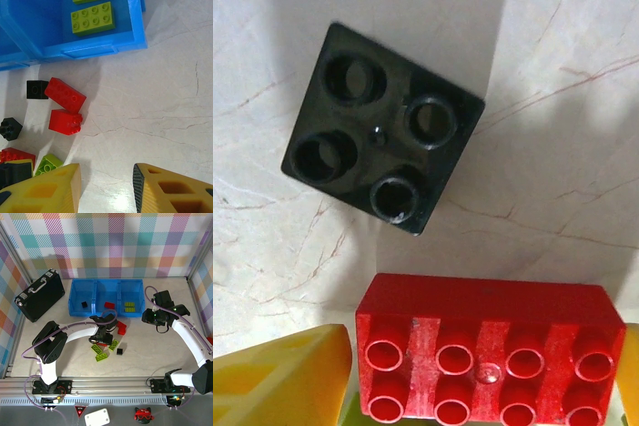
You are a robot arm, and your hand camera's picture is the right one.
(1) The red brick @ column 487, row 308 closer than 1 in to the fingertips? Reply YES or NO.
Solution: YES
